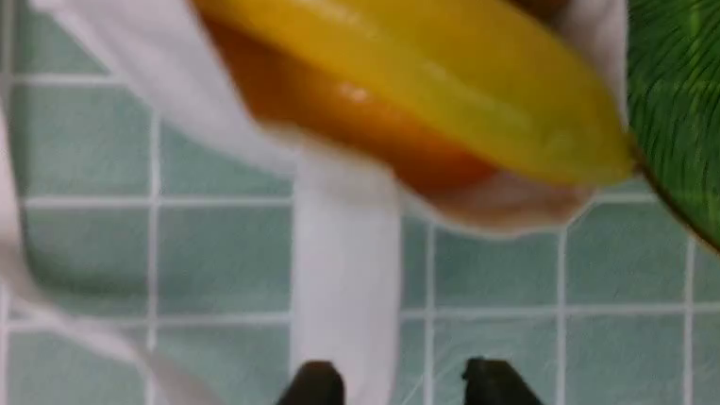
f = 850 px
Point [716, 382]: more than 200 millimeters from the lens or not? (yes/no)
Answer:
yes
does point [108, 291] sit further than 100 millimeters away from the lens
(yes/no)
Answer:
yes
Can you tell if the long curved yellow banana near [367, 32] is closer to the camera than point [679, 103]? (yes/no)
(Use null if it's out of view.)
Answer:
yes
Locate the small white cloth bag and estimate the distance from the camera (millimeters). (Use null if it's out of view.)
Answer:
[82, 4], 233 millimeters
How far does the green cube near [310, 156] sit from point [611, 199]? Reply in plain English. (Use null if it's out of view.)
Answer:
null
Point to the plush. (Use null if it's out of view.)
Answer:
null
